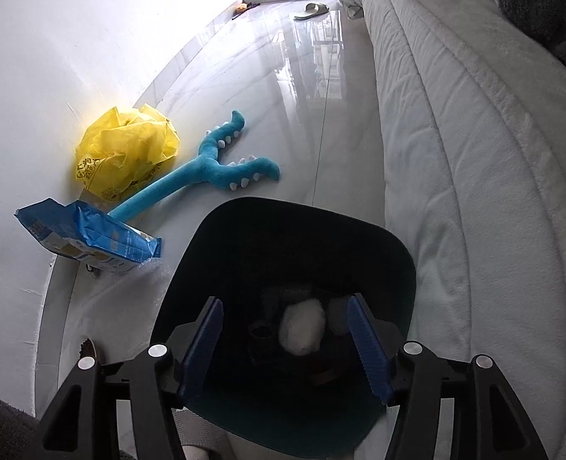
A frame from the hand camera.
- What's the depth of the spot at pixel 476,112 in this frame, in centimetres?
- Roughly 11.5 centimetres.
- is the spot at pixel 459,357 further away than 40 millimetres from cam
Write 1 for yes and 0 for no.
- 1
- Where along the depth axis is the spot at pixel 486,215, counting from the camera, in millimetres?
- 104 millimetres, roughly.
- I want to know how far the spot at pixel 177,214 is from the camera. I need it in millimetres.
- I'd say 632 millimetres.
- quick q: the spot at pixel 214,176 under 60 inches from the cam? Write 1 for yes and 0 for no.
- 1
